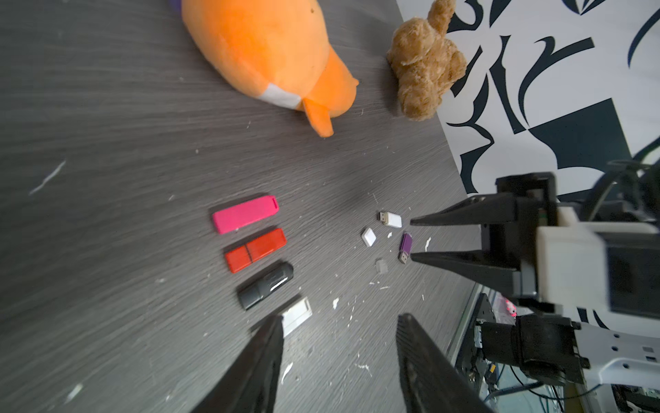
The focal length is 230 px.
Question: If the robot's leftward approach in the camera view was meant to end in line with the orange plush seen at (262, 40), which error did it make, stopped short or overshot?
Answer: Stopped short

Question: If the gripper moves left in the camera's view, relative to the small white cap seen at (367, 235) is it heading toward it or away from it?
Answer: Away from it

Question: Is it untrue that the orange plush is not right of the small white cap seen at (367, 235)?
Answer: No

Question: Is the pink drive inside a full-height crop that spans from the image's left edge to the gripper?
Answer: Yes

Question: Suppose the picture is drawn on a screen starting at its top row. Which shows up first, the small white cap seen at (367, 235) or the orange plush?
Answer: The orange plush

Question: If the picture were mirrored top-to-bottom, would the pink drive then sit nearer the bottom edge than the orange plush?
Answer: No

